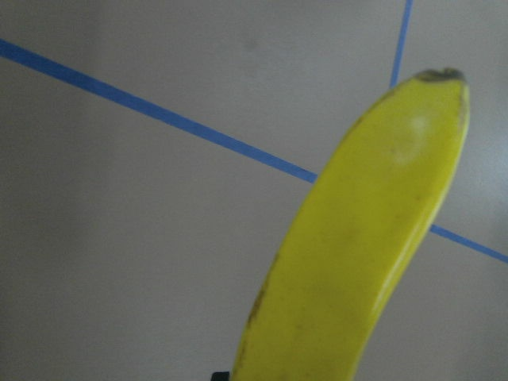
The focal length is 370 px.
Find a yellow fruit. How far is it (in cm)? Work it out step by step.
Pixel: (367, 212)
Edges: (303, 204), (409, 258)
Size in the image = sqrt((409 - 303)^2 + (258 - 204)^2) = 119 px
Real size ≈ 3.3 cm
Distance = focal length * real size / size in the image = 370 * 3.3 / 119 = 10.3 cm
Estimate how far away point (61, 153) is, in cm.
24.0
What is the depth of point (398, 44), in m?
0.410
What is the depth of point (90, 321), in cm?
25.2
